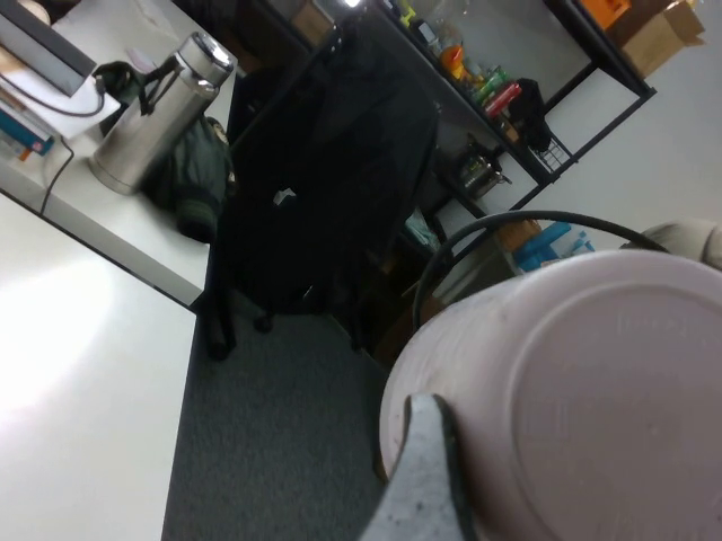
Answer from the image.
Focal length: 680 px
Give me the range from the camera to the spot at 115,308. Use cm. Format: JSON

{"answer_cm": 69.4}

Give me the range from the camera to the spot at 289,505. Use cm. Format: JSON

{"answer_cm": 163.1}

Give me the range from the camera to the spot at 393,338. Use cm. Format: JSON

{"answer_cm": 254.2}

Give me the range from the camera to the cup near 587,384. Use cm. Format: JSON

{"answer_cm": 10.4}

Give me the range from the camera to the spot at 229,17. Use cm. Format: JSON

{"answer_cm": 197.2}

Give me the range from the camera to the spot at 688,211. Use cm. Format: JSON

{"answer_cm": 256.8}

